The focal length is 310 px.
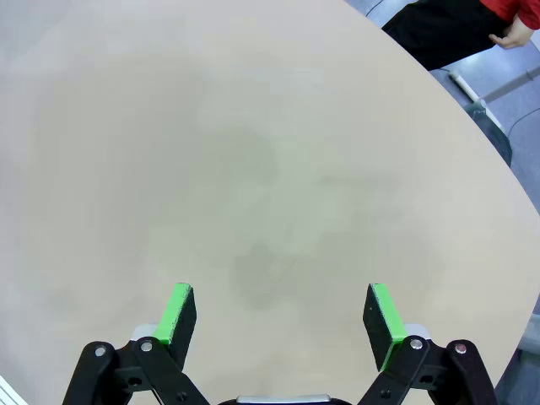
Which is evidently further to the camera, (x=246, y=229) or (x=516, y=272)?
(x=516, y=272)

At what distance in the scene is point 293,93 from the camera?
0.286m

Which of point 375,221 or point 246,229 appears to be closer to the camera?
point 246,229

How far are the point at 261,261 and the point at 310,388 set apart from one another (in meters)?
0.133

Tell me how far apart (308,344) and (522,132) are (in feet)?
7.406

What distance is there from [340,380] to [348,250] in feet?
0.425

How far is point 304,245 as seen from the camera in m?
0.269

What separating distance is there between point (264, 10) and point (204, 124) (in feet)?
0.521

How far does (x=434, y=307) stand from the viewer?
0.288m

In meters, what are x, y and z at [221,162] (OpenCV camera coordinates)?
(-0.045, -0.042, 0.265)

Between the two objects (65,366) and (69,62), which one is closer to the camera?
(65,366)

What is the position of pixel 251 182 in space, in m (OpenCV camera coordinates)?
(-0.018, -0.024, 0.268)

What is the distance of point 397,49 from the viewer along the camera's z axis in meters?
0.323

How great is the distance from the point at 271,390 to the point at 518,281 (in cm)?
36.2

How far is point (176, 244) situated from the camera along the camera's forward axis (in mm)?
250

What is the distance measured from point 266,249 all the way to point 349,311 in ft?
0.327

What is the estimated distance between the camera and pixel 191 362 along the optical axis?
0.786ft

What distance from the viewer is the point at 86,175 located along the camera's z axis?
0.241m

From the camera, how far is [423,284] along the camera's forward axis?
0.288 m

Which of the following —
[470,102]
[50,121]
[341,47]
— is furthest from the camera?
[470,102]

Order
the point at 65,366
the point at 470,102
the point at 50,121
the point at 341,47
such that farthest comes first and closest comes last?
the point at 470,102, the point at 341,47, the point at 50,121, the point at 65,366

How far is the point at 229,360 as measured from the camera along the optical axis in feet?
0.805

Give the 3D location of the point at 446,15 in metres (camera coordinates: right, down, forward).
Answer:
(0.491, -0.546, 0.631)
